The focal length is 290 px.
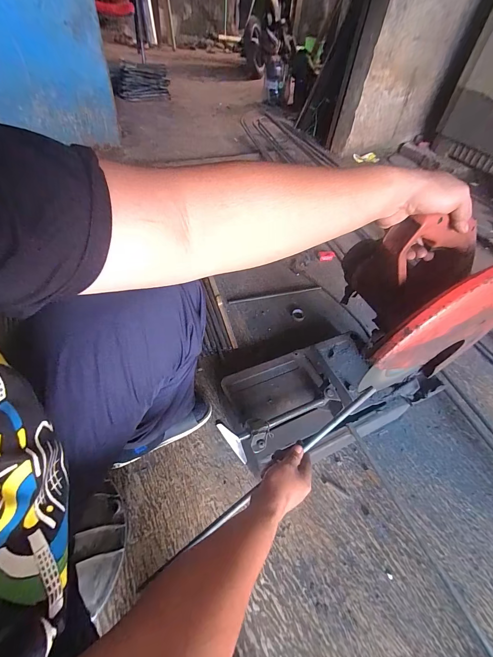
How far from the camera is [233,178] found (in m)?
0.24

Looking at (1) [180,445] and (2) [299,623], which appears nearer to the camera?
(2) [299,623]

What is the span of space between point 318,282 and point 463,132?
1397 mm

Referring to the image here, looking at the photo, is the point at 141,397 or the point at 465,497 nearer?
the point at 141,397

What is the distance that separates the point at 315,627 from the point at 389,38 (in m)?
2.11

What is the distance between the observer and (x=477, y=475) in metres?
0.71

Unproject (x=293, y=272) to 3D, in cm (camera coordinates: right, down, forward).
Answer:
(17.7, -20.9, 109.4)

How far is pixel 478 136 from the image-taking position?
5.130 ft

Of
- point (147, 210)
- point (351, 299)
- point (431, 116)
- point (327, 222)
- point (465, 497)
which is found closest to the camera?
point (147, 210)

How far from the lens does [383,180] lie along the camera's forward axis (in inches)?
11.68

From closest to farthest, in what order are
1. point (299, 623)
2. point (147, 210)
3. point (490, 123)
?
1. point (147, 210)
2. point (299, 623)
3. point (490, 123)

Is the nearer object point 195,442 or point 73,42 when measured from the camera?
point 195,442

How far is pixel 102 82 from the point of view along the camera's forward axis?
124.0cm

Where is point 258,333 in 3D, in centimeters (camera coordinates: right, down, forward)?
(3.7, 1.6, 91.3)

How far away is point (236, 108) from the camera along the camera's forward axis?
2382mm

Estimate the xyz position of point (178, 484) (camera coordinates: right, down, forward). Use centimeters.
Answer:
(-14.8, 33.9, 63.6)

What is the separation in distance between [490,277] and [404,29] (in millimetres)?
1706

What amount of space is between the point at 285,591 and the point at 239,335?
0.59 m

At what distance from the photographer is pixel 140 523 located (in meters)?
0.59

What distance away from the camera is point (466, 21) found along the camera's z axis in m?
1.41

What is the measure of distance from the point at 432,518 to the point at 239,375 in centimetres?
52.9

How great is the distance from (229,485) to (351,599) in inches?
11.82

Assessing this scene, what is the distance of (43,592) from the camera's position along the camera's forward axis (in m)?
0.19
